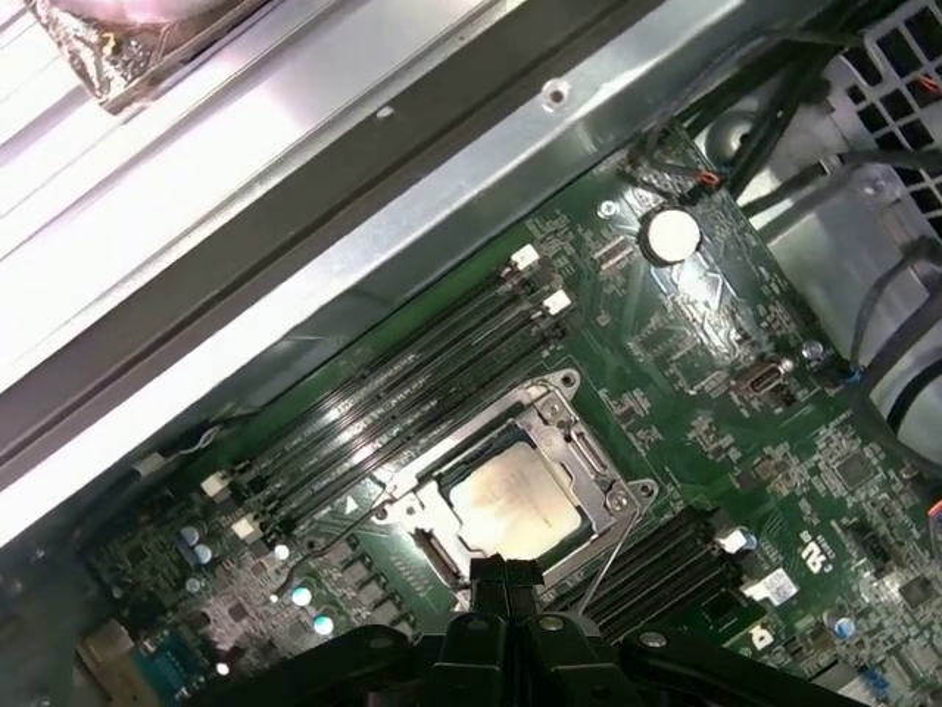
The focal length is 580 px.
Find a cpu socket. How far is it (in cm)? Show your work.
Pixel: (521, 485)
Edges: (430, 561), (595, 441)
Apparent span = √((595 - 430)² + (561 - 441)²) = 204 px
True span ≈ 8.4 cm
Depth = focal length × true span / apparent span = 580 × 8.4 / 204 = 23.9 cm
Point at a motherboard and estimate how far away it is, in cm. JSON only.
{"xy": [599, 382], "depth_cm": 23.9}
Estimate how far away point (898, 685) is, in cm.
24.5
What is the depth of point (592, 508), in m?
0.235
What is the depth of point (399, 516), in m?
0.239
